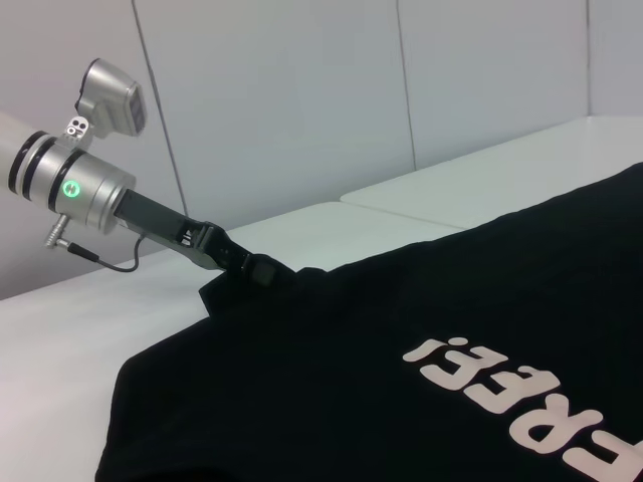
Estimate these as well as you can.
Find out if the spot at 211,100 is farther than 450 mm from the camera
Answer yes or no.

yes

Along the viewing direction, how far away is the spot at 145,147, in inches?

Maybe 32.3 in.

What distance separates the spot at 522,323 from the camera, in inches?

Around 17.5 in.

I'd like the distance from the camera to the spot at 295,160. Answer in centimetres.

About 92.4 cm from the camera.

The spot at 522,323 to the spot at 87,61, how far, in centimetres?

About 61.2 cm, straight-line.

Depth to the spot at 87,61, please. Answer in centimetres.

The spot at 87,61 sits about 76.3 cm away.

